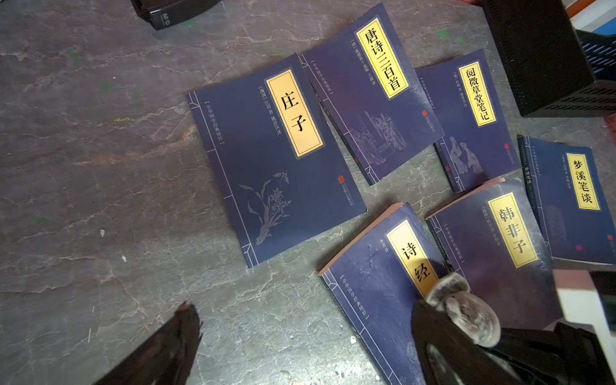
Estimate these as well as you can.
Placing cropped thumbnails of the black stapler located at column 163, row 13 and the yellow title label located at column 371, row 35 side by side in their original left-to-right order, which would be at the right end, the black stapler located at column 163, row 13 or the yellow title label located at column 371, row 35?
the yellow title label
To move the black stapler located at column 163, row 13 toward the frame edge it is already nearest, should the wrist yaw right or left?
right
